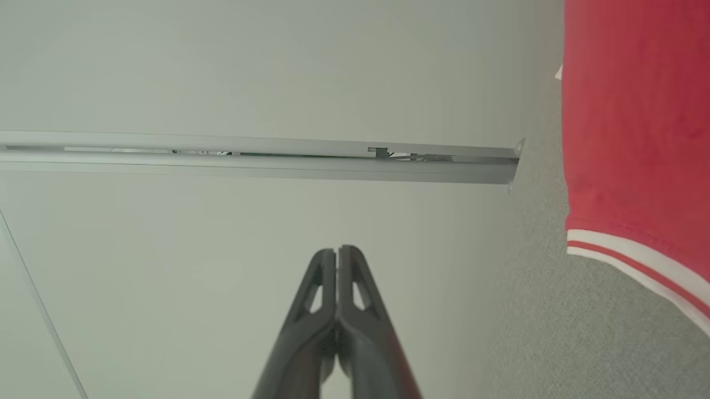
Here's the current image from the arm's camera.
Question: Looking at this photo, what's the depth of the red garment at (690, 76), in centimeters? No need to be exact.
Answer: About 13 centimeters

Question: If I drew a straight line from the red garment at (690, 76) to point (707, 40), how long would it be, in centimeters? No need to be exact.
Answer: About 1 centimeter

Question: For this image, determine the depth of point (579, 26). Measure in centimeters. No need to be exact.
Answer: About 19 centimeters

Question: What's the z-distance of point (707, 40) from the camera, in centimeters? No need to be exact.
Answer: About 13 centimeters

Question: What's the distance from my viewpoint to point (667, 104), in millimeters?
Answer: About 142 millimeters

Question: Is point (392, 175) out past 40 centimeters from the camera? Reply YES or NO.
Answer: YES

